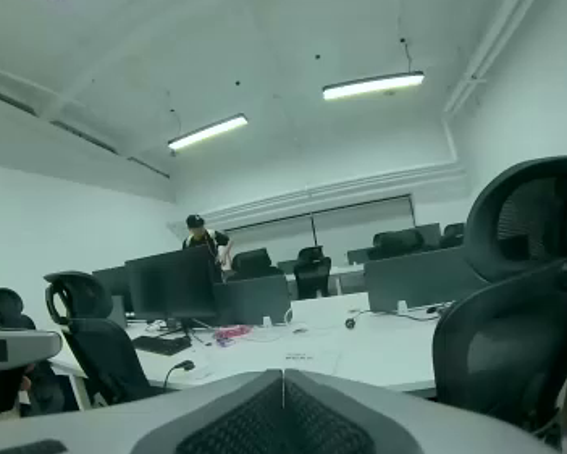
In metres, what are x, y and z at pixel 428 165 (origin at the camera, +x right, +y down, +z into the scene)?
(2.147, -0.941, 3.299)

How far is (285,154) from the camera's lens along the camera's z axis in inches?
162.73

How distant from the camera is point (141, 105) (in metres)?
3.034

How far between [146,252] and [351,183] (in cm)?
347.2

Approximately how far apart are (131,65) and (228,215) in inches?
105.49

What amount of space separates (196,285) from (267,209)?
298.9 centimetres

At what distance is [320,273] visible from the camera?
2.845 meters

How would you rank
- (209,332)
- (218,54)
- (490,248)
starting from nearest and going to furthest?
(490,248), (209,332), (218,54)

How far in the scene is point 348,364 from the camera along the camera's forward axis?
24.50 inches

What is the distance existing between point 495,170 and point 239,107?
145.04 inches

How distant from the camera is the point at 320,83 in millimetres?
3236

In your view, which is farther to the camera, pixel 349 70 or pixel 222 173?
pixel 222 173

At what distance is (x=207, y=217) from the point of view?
427.0 centimetres

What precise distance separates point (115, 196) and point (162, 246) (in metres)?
1.187

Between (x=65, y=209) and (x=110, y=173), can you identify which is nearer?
(x=65, y=209)

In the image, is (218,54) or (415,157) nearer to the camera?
(218,54)

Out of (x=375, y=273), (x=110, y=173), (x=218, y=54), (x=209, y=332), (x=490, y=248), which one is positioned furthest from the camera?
(x=110, y=173)

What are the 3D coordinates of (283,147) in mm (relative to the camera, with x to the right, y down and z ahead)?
(0, -1369, 4148)

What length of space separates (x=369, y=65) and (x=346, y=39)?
585 mm

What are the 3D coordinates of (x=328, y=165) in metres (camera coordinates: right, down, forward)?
(0.732, -1.004, 3.909)

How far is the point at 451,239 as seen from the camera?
112.98 inches

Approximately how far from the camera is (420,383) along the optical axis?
44.8 centimetres

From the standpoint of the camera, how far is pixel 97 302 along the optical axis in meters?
0.578
